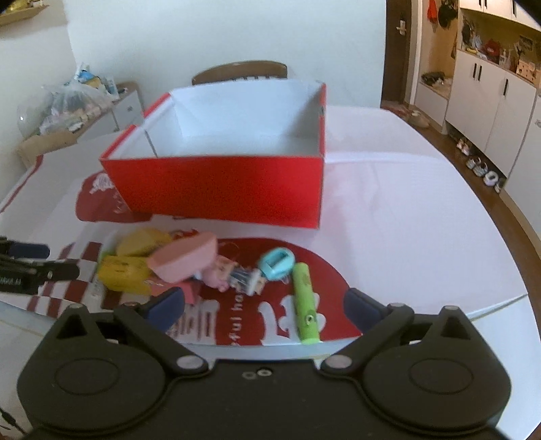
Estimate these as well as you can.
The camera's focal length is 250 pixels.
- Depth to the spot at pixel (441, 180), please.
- ~13.3 inches.
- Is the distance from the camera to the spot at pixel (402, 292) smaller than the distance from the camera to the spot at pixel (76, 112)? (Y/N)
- Y.
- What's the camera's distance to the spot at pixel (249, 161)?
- ~9.0 inches.
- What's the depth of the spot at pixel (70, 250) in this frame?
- ~11.6 inches.
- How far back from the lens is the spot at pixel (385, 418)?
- ~1.4 inches.
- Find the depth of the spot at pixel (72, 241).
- ~12.3 inches.
